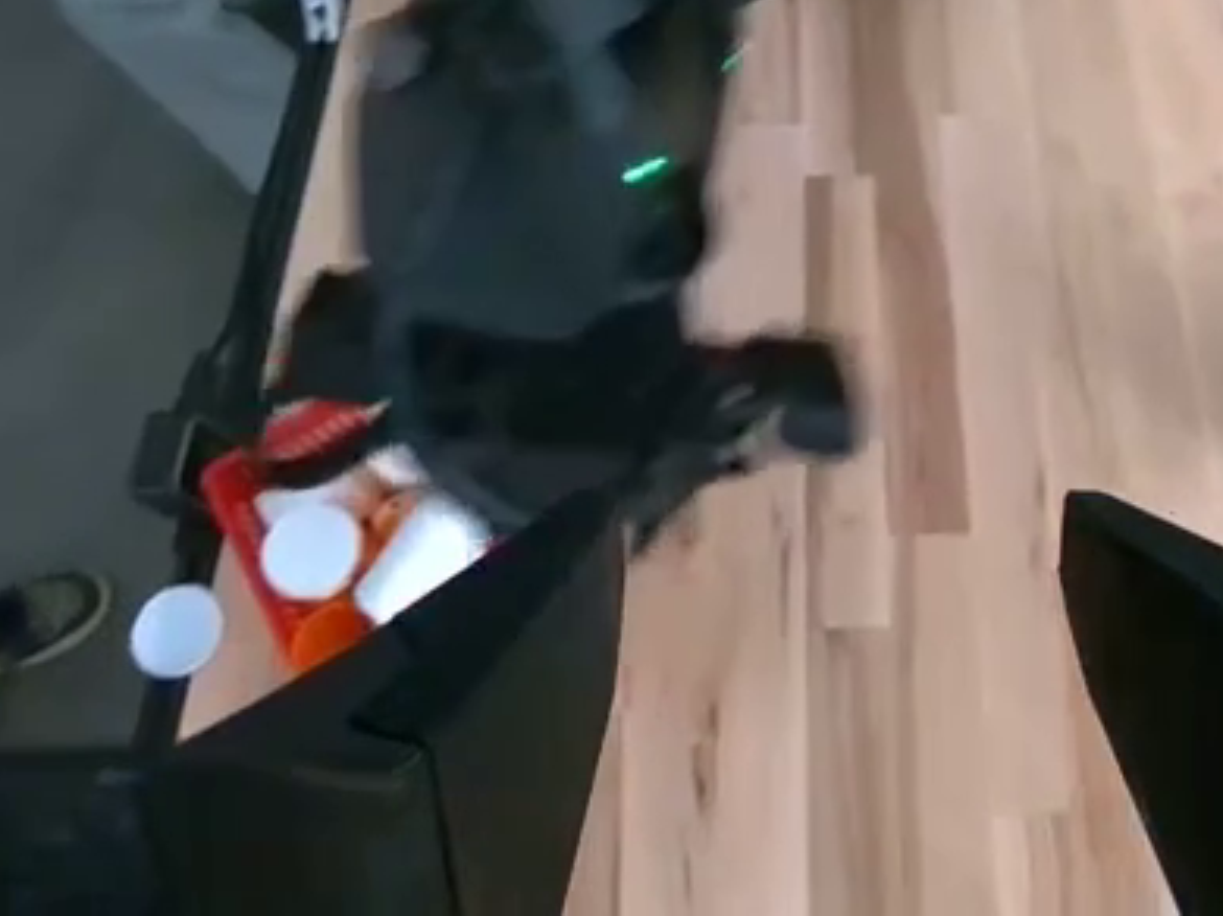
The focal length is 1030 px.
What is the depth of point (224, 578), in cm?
53.8
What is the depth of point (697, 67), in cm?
24.7
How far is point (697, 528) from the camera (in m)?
0.551
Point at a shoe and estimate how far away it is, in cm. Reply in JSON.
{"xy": [36, 619], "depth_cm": 126.8}
